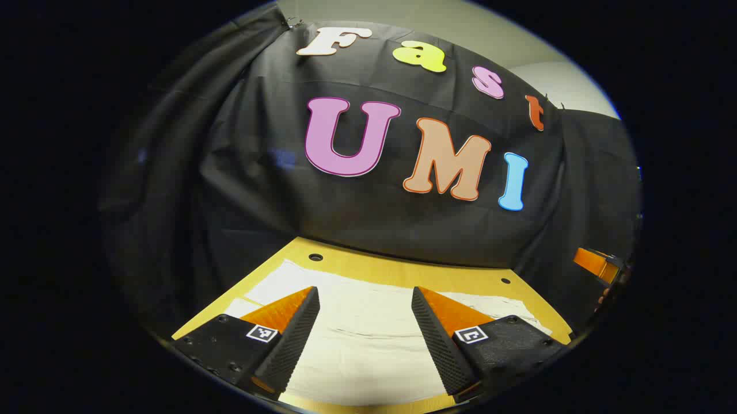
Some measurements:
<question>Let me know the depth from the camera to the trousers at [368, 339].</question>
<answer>27.6 cm</answer>
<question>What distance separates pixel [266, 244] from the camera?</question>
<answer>70.6 cm</answer>
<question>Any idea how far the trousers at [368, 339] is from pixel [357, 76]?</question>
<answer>88.0 cm</answer>
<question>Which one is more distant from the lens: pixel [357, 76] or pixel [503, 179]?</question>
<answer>Pixel [503, 179]</answer>
